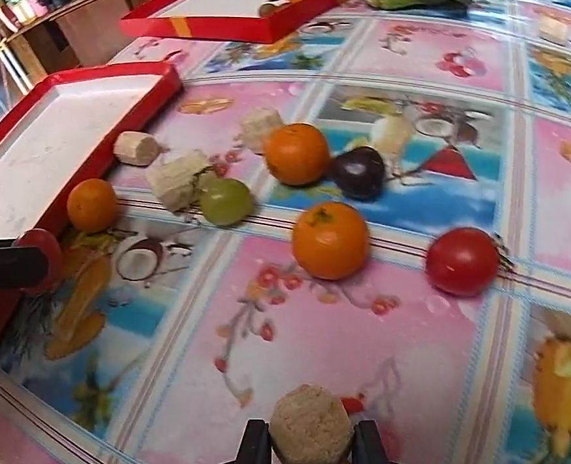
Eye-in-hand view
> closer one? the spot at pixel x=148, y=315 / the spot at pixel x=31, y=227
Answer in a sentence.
That's the spot at pixel x=148, y=315.
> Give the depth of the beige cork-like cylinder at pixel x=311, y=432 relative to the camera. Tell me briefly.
Somewhere near 10.1 centimeters.
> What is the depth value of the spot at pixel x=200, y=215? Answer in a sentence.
I'd estimate 23.4 centimeters.
